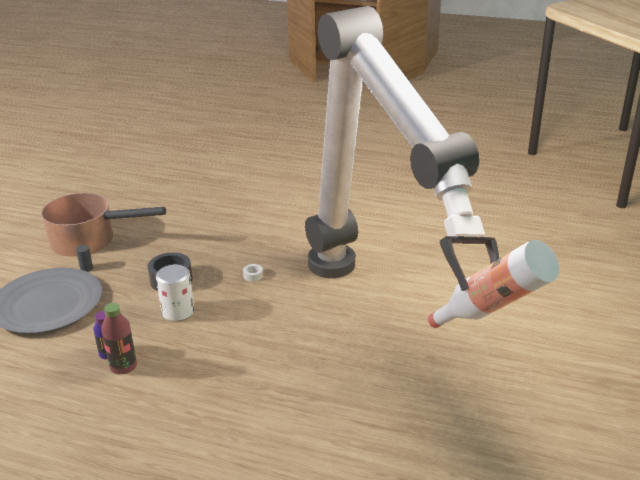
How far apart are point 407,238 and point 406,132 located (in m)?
0.583

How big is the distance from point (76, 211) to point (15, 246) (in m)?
0.181

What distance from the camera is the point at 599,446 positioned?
1.432 m

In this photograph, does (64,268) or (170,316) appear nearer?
(170,316)

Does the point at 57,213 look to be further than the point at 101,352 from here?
Yes

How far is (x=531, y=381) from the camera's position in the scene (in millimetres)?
1582

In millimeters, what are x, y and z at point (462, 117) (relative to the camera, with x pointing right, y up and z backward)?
(494, 425, -2712)

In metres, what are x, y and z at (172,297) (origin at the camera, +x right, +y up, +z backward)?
(-0.326, -0.127, -1.729)

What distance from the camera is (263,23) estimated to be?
3686 millimetres

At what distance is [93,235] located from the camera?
1.995m

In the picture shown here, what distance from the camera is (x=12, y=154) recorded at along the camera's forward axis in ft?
8.283

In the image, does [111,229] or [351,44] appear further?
[111,229]

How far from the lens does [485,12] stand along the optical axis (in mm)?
3709

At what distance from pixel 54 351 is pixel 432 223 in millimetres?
1016

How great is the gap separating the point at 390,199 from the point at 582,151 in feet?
2.270

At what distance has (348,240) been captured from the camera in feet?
6.166

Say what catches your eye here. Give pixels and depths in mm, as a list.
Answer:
- cylinder (84, 258): 1922 mm
- bottle (118, 340): 1575 mm

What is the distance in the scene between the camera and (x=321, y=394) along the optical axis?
5.120 ft
